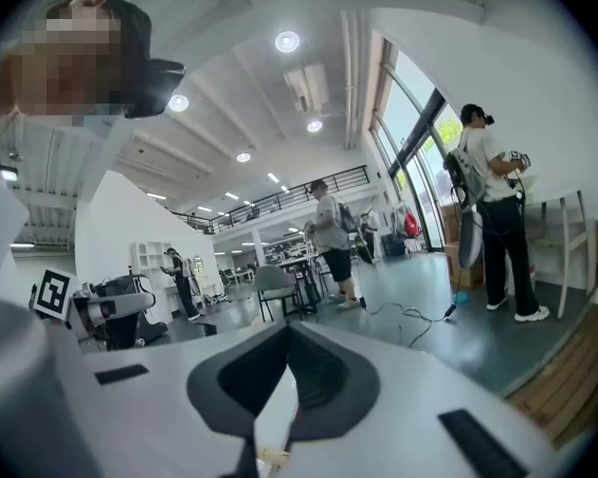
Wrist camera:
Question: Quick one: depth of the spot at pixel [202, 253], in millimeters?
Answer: The depth is 4638 mm.

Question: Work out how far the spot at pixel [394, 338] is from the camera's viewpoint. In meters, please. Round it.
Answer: It's roughly 1.04 m from the lens.

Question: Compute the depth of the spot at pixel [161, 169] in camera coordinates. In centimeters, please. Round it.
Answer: About 564 cm from the camera.

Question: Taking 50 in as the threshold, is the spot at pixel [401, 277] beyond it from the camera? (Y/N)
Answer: Y

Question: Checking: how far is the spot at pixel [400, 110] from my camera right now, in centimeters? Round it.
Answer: Looks like 286 cm.

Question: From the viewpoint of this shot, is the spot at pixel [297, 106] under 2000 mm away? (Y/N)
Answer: N

